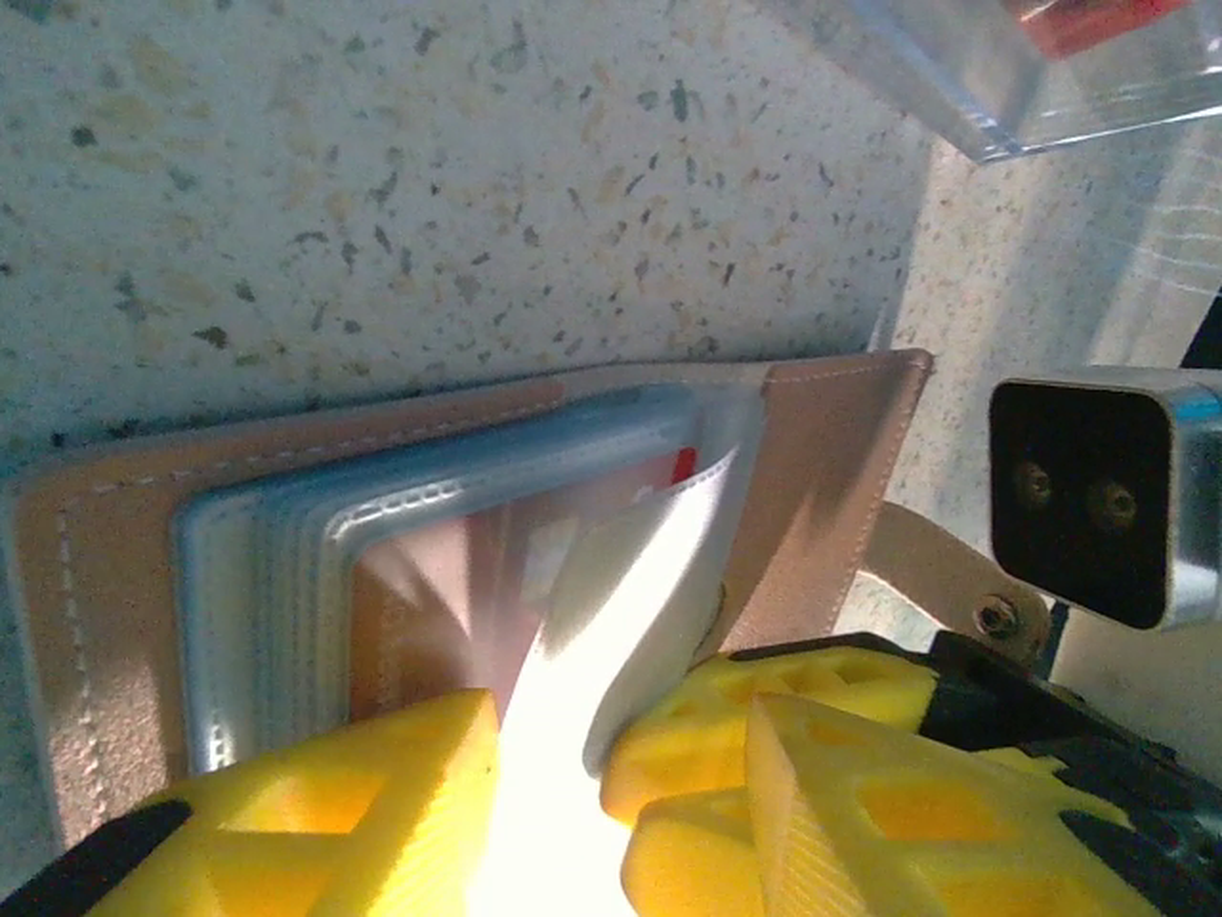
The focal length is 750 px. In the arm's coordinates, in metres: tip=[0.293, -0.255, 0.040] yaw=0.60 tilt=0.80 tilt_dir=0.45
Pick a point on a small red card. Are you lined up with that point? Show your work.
Small red card: pixel (682, 465)
Spot straight below the gripper: (540, 662)
Error right in the image ≈ 0.029 m
Error up in the image ≈ 0.019 m
Image right, in the arm's axes = (cos(yaw), sin(yaw)) = (cos(0.60), sin(0.60)) = (0.825, 0.565)
Image up, in the arm's axes = (-sin(yaw), cos(yaw)) = (-0.565, 0.825)
Move = error right × image right + error up × image up = 0.029 × (0.825, 0.565) + 0.019 × (-0.565, 0.825) = (0.013, 0.032) m
Target = tip + move = (0.293, -0.255) + (0.013, 0.032) = (0.306, -0.223) m
Distance to move = √(0.013² + 0.032²) = 0.035 m
Lined up (within 0.02 m)? 0.035 ≥ 0.02, so no
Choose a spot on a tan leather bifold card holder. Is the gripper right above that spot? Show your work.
Tan leather bifold card holder: pixel (115, 574)
Spot straight below the gripper: (540, 662)
Error right in the image ≈ -0.039 m
Error up in the image ≈ 0.037 m
Image right, in the arm's axes = (cos(yaw), sin(yaw)) = (cos(0.60), sin(0.60)) = (0.825, 0.565)
Image up, in the arm's axes = (-sin(yaw), cos(yaw)) = (-0.565, 0.825)
Move = error right × image right + error up × image up = -0.039 × (0.825, 0.565) + 0.037 × (-0.565, 0.825) = (-0.053, 0.008) m
Target = tip + move = (0.293, -0.255) + (-0.053, 0.008) = (0.240, -0.247) m
Distance to move = √((-0.053)² + 0.008²) = 0.054 m
Lined up (within 0.02 m)? 0.054 ≥ 0.02, so no
